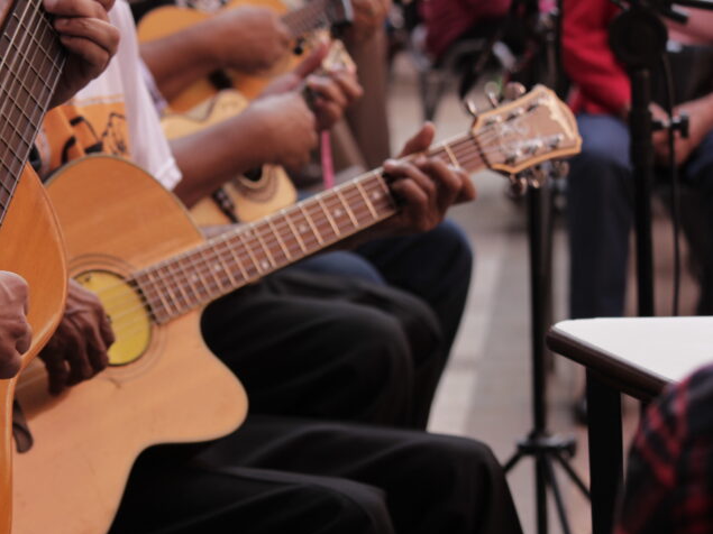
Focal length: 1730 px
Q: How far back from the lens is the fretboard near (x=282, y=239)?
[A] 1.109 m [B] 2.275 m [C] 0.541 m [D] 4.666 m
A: [B] 2.275 m
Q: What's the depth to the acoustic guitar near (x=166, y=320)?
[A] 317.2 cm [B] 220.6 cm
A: [B] 220.6 cm
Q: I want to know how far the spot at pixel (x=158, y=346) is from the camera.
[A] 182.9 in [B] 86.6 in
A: [B] 86.6 in
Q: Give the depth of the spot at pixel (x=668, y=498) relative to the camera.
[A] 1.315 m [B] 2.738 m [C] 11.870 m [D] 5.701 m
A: [A] 1.315 m
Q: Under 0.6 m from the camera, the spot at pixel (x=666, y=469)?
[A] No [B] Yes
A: [A] No
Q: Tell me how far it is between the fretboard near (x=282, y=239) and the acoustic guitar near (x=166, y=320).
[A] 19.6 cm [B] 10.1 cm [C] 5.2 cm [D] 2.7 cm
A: [A] 19.6 cm
